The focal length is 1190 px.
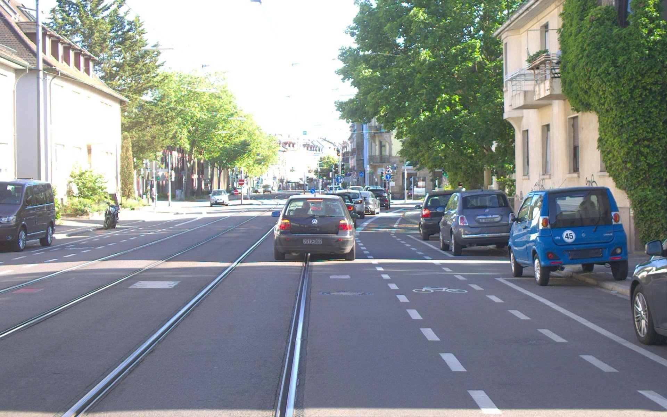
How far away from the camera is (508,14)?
43.1m

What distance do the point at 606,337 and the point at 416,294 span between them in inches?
198

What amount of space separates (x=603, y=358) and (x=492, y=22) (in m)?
33.8

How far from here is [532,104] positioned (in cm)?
3537

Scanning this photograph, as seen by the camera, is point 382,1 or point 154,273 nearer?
point 154,273

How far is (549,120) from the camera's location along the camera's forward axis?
37.1 meters

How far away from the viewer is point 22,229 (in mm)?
32102

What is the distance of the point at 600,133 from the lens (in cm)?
3022

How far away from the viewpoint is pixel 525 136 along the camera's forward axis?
1633 inches

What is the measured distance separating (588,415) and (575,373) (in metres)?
2.00

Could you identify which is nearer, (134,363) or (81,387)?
(81,387)

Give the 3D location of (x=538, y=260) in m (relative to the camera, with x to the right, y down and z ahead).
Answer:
(3.41, 0.92, 19.59)

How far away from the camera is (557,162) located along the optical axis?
120 ft

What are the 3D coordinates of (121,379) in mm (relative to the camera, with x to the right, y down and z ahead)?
(-1724, 1434, 9797)

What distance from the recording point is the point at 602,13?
26.7 meters

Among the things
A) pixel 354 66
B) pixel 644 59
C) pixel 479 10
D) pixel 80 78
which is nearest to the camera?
pixel 644 59

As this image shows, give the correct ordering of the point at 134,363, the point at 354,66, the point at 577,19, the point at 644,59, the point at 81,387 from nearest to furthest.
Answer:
the point at 81,387 < the point at 134,363 < the point at 644,59 < the point at 577,19 < the point at 354,66

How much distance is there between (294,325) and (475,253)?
15005mm

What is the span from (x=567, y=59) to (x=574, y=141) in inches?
131

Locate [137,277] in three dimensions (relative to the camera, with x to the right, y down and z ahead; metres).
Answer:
(-3.33, 1.24, 20.43)

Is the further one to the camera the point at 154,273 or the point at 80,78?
the point at 80,78

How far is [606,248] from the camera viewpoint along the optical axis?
18588mm

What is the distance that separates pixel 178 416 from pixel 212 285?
35.9ft
